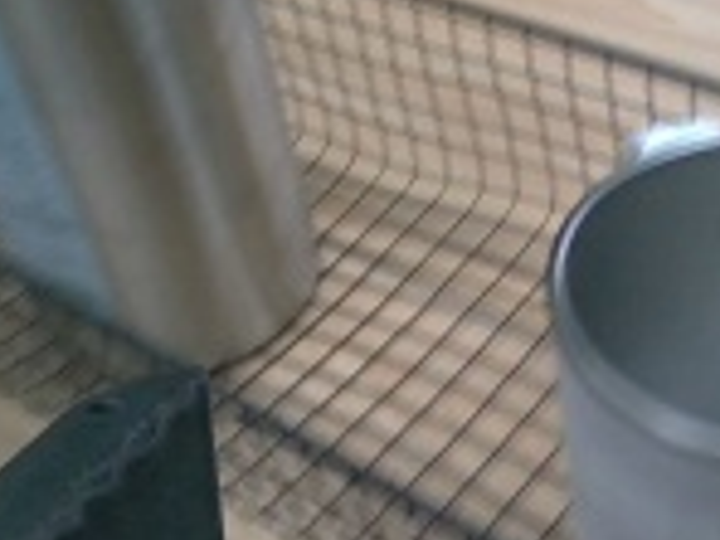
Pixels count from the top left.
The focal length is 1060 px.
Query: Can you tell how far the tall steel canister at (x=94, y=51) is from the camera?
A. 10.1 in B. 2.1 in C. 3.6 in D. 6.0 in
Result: A.
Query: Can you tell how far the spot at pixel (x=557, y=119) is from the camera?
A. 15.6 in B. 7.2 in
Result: A.
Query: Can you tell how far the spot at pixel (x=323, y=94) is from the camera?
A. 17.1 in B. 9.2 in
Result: A.
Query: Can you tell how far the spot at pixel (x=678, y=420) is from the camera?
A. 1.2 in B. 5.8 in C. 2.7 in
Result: B.
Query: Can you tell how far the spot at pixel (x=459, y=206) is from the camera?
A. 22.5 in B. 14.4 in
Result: B.
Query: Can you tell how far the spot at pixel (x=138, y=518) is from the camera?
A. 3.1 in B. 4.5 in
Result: A.
